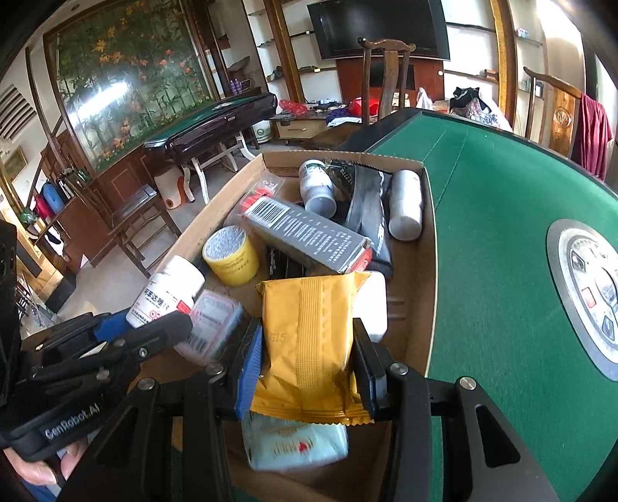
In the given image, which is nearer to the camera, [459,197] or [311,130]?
[459,197]

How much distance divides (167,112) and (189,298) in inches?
119.48

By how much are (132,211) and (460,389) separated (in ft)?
5.529

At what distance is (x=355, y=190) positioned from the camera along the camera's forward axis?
0.183 meters

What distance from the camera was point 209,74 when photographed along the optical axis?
2163 mm

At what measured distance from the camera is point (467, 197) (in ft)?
0.770

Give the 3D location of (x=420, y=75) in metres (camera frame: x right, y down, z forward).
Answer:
(0.984, -1.613, 1.409)

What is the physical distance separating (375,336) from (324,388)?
0.167 ft

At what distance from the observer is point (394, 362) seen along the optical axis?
0.271ft

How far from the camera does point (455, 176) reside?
0.881ft

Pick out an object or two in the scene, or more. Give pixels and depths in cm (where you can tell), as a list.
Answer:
- box [421, 270]: 16.2 cm
- yellow snack packet [309, 340]: 10.2 cm
- round control panel [595, 294]
- grey carton [309, 236]: 15.1 cm
- white bottle [404, 205]: 18.9 cm
- yellow jar [232, 255]: 17.1 cm

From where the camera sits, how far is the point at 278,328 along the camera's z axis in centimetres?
10.8

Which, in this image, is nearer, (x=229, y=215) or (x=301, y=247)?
(x=301, y=247)

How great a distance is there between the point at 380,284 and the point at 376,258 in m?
0.029

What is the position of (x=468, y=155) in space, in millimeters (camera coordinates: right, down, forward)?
(273, -179, 304)

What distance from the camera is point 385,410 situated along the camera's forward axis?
0.065m

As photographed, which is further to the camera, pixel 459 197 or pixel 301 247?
pixel 459 197

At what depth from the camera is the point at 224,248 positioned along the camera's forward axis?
0.175 m
